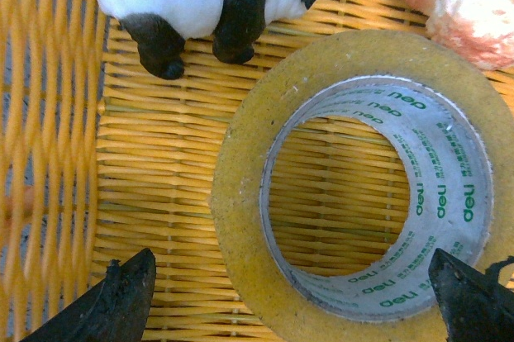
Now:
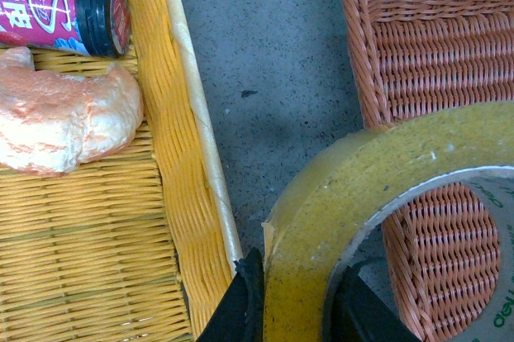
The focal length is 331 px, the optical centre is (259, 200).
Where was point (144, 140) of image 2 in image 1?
out of view
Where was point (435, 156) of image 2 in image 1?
moved
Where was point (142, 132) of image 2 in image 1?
out of view
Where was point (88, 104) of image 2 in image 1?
out of view
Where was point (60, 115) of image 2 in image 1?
out of view
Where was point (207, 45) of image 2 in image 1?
out of view
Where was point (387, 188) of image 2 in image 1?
moved
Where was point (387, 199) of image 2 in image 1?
moved
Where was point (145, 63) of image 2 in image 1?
out of view
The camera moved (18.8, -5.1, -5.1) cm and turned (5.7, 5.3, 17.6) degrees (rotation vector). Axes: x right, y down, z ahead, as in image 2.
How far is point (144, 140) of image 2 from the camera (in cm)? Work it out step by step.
In image 1: out of view, so can't triangulate
Estimated depth: about 23.5 cm
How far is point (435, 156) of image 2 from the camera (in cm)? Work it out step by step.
In image 1: it moved, so can't triangulate
Estimated depth: about 7.6 cm
